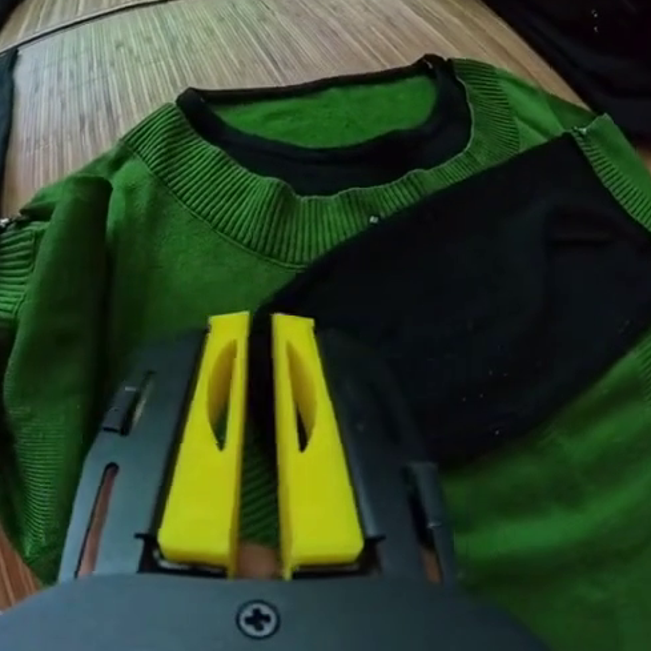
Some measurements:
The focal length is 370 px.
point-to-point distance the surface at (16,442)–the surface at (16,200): 20 centimeters.
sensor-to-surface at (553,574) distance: 18 centimeters.
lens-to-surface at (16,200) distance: 22 centimeters.
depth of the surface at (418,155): 28 centimeters.
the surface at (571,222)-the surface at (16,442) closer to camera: The surface at (16,442).
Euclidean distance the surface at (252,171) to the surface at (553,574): 33 centimeters.
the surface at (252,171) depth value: 25 centimeters.
